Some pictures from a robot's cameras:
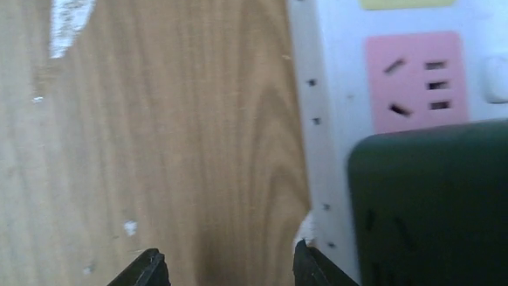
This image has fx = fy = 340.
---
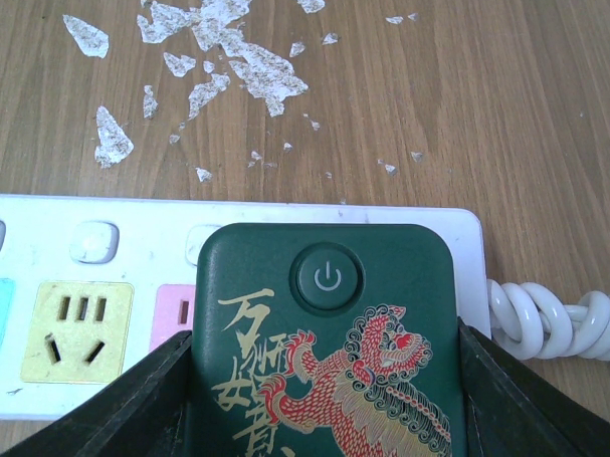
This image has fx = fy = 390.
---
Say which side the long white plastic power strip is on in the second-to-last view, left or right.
right
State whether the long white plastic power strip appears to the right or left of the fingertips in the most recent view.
left
